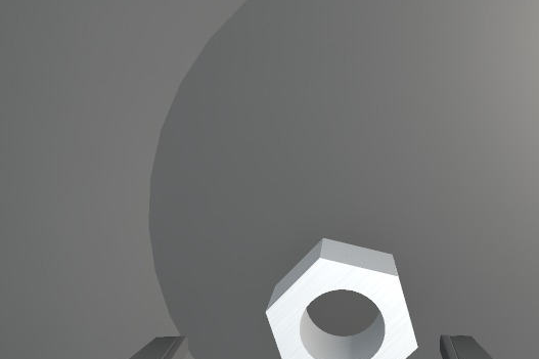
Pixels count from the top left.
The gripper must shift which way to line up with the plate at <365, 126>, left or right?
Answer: My answer: right.
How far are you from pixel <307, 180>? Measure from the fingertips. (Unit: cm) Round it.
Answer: Estimated at 4 cm.
